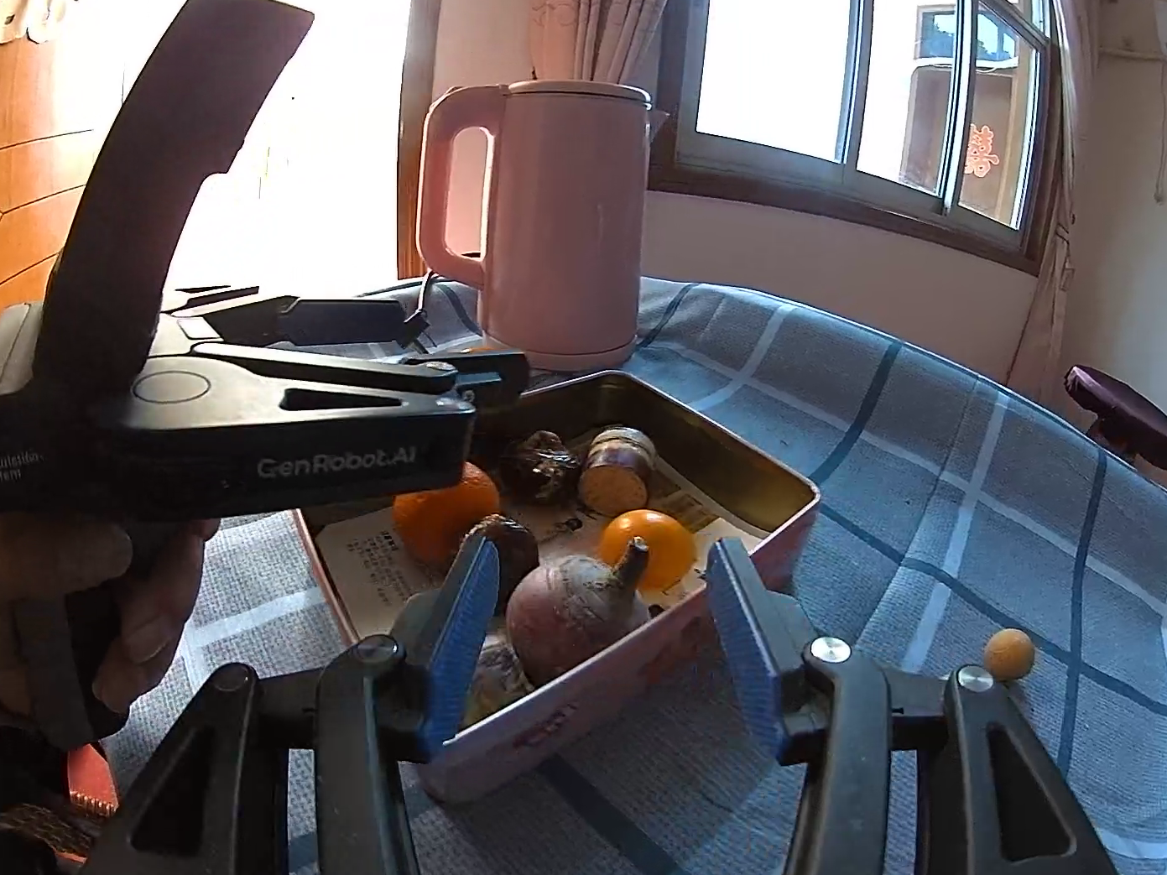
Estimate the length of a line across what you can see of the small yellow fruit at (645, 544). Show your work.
Real span ≈ 3.9 cm
Endpoints: (612, 520), (685, 574)
Apparent span = √((685 − 612)² + (574 − 520)²) = 91 px
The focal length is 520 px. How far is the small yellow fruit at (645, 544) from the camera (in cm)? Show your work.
Depth = focal length × real span ÷ apparent span = 520 × 3.9 ÷ 91 = 22.3 cm
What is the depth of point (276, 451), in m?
0.078
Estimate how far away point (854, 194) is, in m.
1.275
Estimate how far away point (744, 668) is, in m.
0.084
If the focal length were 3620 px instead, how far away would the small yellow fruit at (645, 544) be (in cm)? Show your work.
Depth = focal length × real span ÷ apparent span = 3620 × 3.9 ÷ 91 = 155.1 cm
